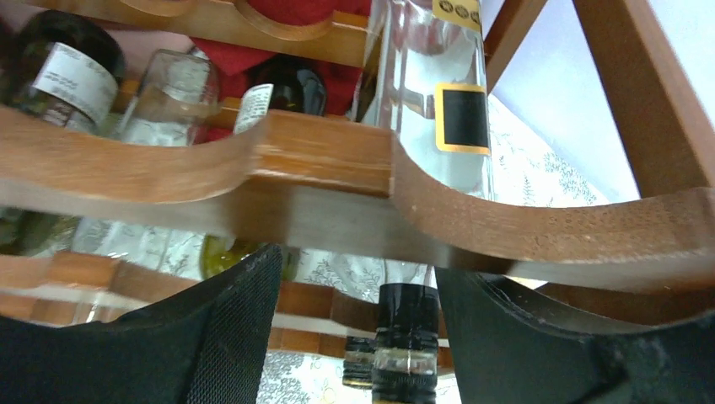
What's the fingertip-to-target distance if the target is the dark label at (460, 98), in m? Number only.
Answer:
0.100
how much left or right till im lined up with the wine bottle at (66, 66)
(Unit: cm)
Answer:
left 23.3
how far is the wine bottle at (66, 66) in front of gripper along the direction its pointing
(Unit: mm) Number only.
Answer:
186
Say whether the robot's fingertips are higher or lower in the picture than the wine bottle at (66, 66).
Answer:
lower
